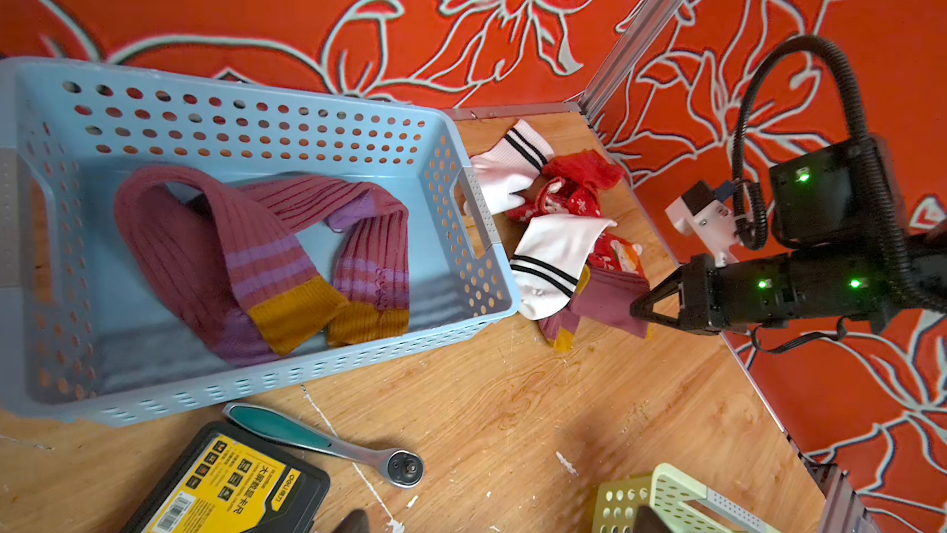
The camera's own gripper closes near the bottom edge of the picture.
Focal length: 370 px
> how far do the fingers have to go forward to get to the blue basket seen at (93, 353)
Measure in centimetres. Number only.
13.6
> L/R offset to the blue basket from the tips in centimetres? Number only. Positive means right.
-25.7
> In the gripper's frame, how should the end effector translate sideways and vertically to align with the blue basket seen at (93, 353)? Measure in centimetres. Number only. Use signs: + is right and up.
[-25.7, -3.7]
